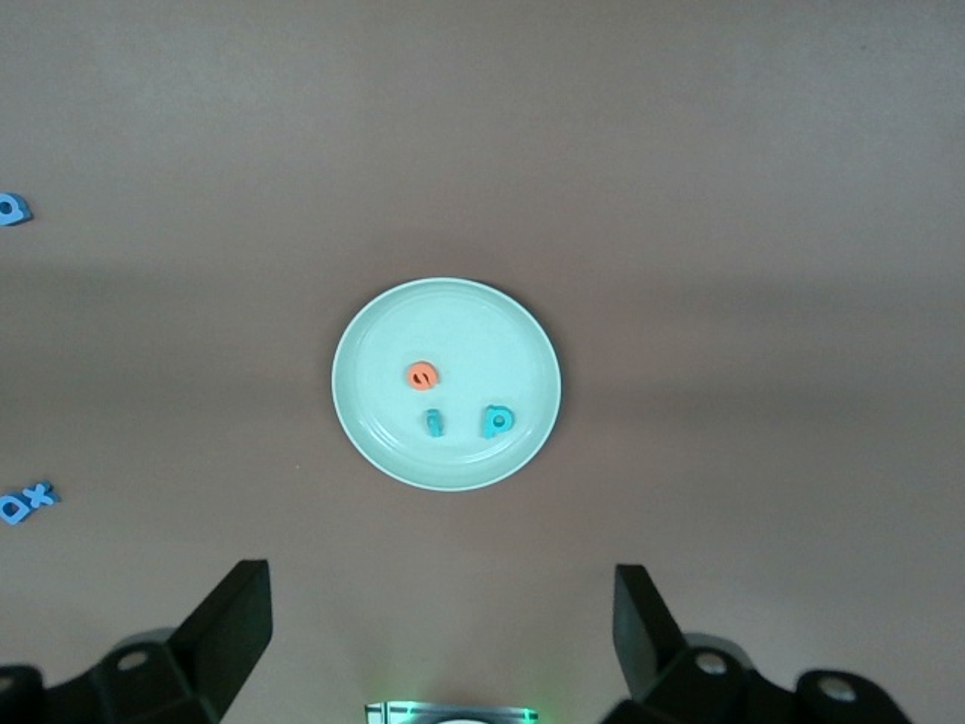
Q1. For a two-finger grasp, how wide is the blue plate? Answer in a sentence.
A1. My estimate is 19.8 centimeters.

